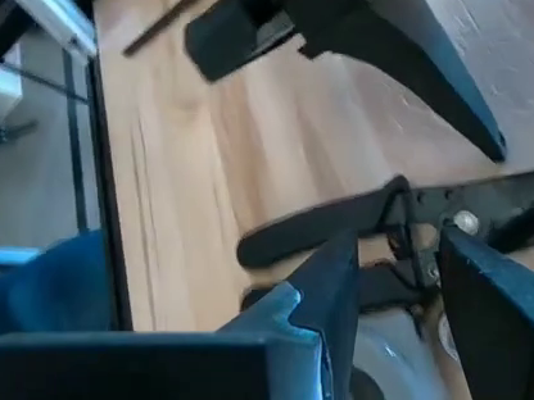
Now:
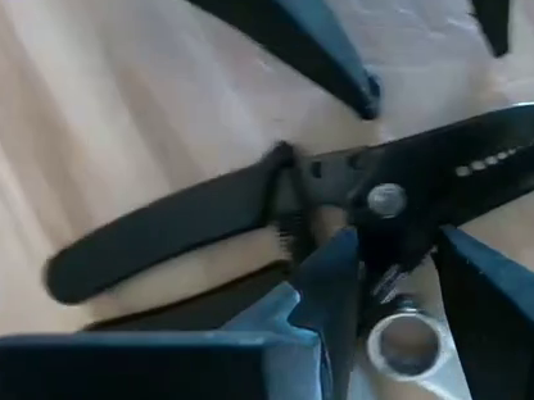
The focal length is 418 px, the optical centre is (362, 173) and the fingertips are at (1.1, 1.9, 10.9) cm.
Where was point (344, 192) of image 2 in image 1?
[438, 215]
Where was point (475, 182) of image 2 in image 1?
out of view
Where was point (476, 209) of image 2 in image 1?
[532, 238]
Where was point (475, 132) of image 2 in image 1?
out of view
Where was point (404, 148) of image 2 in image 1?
[483, 187]
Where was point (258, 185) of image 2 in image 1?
[381, 203]
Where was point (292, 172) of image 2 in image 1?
[404, 197]
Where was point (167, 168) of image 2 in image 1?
[320, 187]
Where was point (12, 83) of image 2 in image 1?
[237, 125]
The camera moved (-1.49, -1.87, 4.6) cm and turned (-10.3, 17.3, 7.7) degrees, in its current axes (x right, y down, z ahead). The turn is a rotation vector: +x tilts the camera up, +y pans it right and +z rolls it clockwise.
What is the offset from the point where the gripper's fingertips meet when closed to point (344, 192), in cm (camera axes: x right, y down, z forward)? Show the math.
Match in image 1: (438, 215)
Lens distortion: small
With the camera's turn undone = (438, 215) rotated by (10.3, -17.3, -7.7) degrees = (311, 137)
Shift in y = 137 - 192 = -55 px
Pixels from centre = 137 - 173 = -36 px
Depth = (focal length · move down - pixels from centre · move ahead) / shift = (418 · (-1.87) - (-36) · 4.6) / (-55) = (-781.66 - (-165.6)) / (-55) = -616.06 / (-55) = 11.2 cm
Right of the camera = (x - centre x) · depth / focal length = (344 - 362) · 11.2 / 418 = -0.5 cm
Down from the camera = (y - centre y) · depth / focal length = (192 - 173) · 11.2 / 418 = 0.5 cm
From the fingertips = (right, down, depth) - fingertips = (-0.5, 0.5, 11.2) - (1.1, 1.9, 10.9) = (-1.6, -1.4, 0.3) cm
Between the fingers? maybe
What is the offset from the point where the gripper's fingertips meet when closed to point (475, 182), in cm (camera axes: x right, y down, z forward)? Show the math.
Match in image 1: out of view, so can't triangulate
Depth by eye ≈ 10.3 cm
Right of the camera = (x - centre x) · depth / focal length = (475 - 362) · 10.3 / 418 = 2.8 cm
Down from the camera = (y - centre y) · depth / focal length = (182 - 173) · 10.3 / 418 = 0.2 cm
From the fingertips = (right, down, depth) - fingertips = (2.8, 0.2, 10.3) - (1.1, 1.9, 10.9) = (1.7, -1.7, -0.6) cm
Between the fingers? maybe
